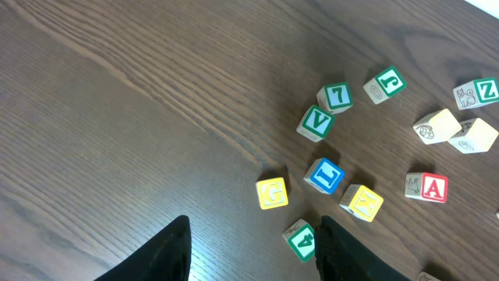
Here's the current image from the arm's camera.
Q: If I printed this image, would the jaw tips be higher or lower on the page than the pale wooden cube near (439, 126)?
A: lower
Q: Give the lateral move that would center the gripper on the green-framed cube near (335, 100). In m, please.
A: 0.098 meters to the right
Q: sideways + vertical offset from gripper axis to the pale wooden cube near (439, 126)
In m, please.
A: 0.220 meters to the right / 0.041 meters down
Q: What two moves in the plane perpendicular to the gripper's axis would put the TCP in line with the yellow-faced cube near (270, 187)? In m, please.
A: 0.021 meters to the right / 0.095 meters down
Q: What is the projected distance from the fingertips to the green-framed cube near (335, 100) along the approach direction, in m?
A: about 0.214 meters
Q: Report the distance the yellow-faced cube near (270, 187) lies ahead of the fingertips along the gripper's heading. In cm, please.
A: about 15.5 centimeters
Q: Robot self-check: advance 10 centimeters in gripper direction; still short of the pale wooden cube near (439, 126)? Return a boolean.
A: true
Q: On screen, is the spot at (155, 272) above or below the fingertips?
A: below
